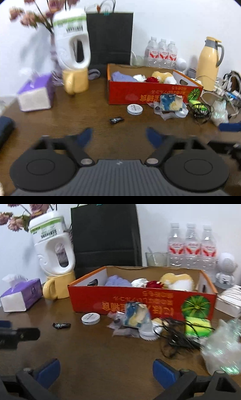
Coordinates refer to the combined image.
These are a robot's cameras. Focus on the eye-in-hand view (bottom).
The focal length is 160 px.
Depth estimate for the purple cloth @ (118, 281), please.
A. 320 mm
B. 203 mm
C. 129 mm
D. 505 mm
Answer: D.
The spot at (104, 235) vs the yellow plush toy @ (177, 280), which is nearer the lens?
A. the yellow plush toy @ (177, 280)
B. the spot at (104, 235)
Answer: A.
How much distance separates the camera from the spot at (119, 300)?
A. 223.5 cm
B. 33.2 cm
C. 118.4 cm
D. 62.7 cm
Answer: B.
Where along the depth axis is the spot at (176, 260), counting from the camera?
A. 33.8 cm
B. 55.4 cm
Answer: B.
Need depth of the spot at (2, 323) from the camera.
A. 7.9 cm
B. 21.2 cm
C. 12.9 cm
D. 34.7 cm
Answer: B.
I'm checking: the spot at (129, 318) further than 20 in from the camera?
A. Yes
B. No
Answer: B.
